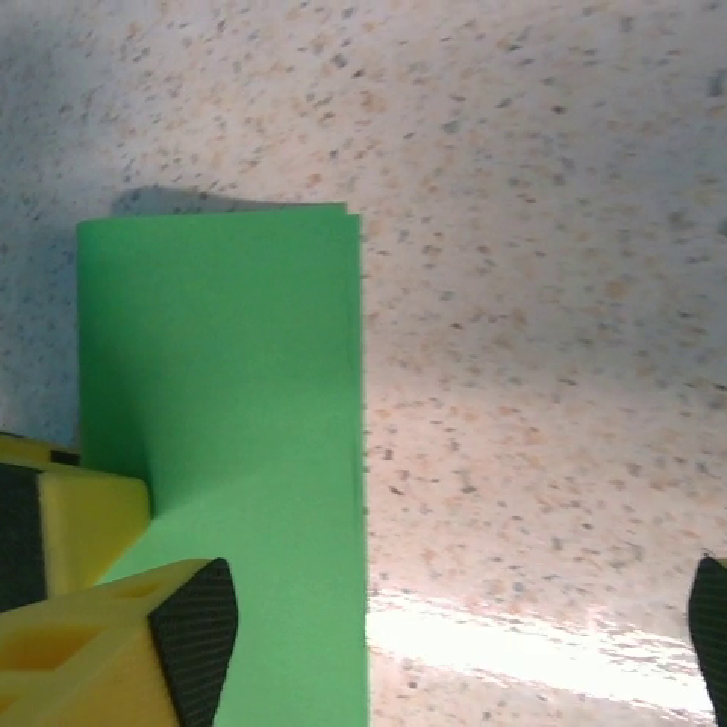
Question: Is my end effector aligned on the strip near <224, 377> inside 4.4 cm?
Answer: No

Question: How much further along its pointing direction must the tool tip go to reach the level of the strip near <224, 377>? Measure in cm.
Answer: ~9.3 cm

